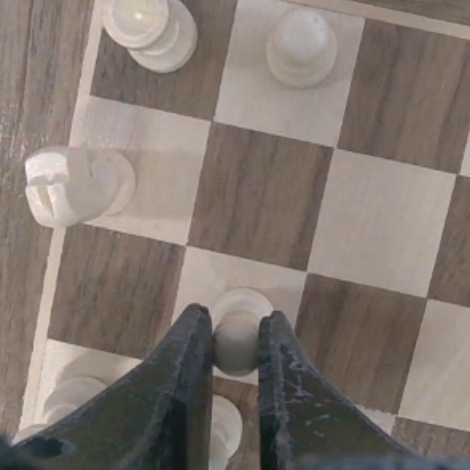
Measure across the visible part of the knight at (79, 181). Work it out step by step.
Actual size ~ 1.5 cm
Opposite edges: (79, 148), (79, 222)
Apparent size = 222 - 148 = 74 px
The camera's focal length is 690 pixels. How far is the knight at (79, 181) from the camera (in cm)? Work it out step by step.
Distance from the camera = focal length * actual size / apparent size = 690 * 1.5 / 74 = 14.0 cm
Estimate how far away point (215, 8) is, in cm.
16.1
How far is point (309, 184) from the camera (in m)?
0.165
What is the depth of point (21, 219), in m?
0.169
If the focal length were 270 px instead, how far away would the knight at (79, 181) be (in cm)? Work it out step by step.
Distance from the camera = focal length * actual size / apparent size = 270 * 1.5 / 74 = 5.5 cm
